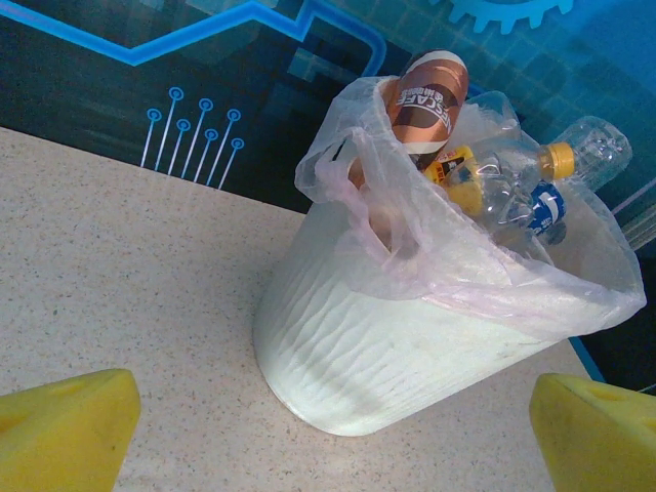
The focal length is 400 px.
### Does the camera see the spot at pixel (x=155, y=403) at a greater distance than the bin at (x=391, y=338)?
yes

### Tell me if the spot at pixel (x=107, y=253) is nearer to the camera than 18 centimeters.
no

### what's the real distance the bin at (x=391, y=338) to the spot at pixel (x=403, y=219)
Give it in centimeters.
approx. 10.2 centimeters

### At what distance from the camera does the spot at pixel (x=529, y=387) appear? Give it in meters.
approx. 0.644 meters

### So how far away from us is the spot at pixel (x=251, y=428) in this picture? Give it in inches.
approx. 15.6 inches

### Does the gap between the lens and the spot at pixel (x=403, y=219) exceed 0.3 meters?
no

